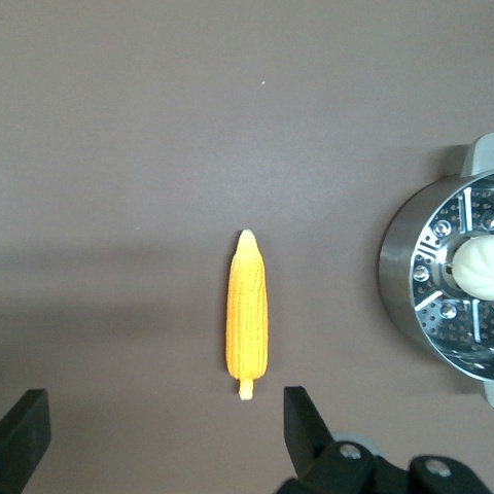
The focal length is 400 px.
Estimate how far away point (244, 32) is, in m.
0.476
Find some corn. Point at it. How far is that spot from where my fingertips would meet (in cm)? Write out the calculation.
Where the fingertips would meet: pixel (167, 393), depth ≈ 16.4 cm
Corn: pixel (247, 318), depth ≈ 47.0 cm
Ahead = object depth − fingertip depth = 47.0 − 16.4 = 30.6 cm
Right of the fingertips ≈ 7.4 cm
Down from the fingertips ≈ 2.3 cm
Distance = √(ahead² + right² + down²) = √(30.6² + 7.4² + 2.3²) = 31.6 cm
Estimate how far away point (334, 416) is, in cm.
51.7
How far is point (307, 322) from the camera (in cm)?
50.7
